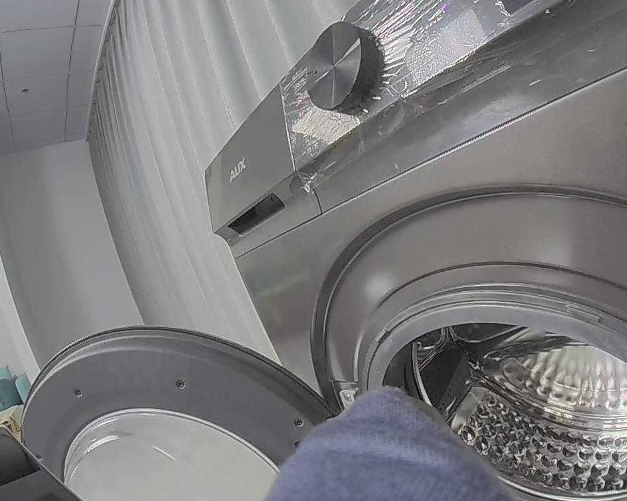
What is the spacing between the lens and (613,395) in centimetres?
37.7

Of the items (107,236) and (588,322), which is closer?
(588,322)

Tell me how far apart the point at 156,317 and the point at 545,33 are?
3.578 m

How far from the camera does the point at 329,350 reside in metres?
0.374

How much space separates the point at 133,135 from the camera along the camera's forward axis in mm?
2320

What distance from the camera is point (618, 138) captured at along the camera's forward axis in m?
0.111

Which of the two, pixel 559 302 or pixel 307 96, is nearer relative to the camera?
pixel 559 302

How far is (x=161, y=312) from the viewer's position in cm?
298.7

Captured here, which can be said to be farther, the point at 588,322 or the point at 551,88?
the point at 588,322

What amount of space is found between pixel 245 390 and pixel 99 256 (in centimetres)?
415.6

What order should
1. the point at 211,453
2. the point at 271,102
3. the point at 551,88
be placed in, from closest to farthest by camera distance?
1. the point at 551,88
2. the point at 271,102
3. the point at 211,453

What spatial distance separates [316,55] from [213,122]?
1271mm

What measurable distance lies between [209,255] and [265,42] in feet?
3.552

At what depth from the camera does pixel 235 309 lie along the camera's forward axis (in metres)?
1.732

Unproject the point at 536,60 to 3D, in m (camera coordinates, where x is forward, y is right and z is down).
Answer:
(0.125, 0.102, -0.089)

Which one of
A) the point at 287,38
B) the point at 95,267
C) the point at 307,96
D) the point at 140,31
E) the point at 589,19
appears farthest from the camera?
the point at 95,267

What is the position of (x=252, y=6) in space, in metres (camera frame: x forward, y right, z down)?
(1.000, -0.236, -0.795)

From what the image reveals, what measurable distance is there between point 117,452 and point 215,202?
1.022 feet

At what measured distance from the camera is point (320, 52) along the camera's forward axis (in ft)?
0.705

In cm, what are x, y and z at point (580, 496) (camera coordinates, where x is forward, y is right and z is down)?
(27.0, 27.9, 29.2)

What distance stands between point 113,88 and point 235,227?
3013mm

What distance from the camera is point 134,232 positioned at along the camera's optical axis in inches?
115.83

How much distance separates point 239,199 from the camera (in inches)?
14.51
